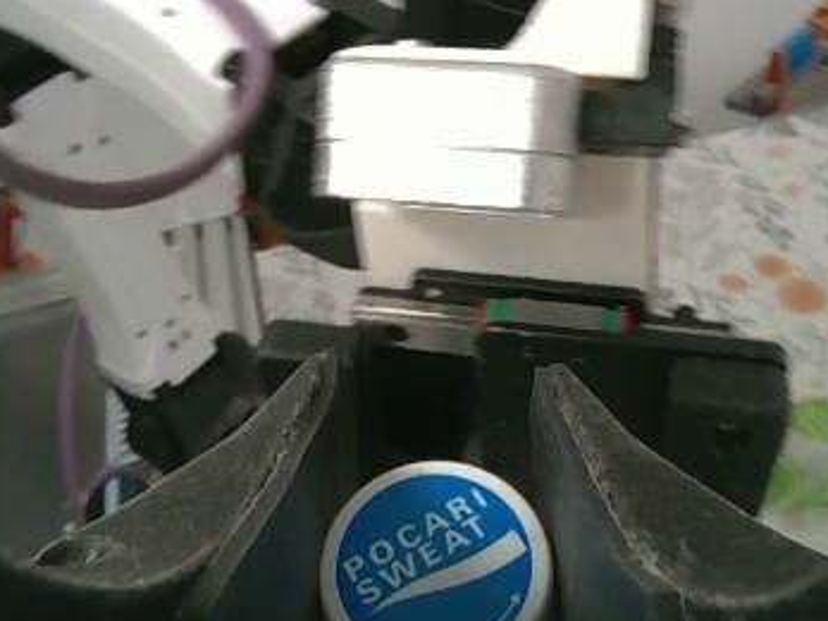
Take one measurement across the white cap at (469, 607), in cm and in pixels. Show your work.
Actual size ≈ 2.7 cm
Opposite edges: (323, 607), (550, 607)
Size in the image = 550 - 323 = 227 px
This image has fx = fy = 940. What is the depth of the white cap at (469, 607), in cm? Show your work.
Distance = focal length × actual size / size in the image = 940 × 2.7 / 227 = 11.2 cm
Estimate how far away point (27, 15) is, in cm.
36.7
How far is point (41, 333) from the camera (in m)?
0.84
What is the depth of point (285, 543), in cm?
9.5
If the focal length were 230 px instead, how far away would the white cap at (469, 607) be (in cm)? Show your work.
Distance = focal length × actual size / size in the image = 230 × 2.7 / 227 = 2.7 cm
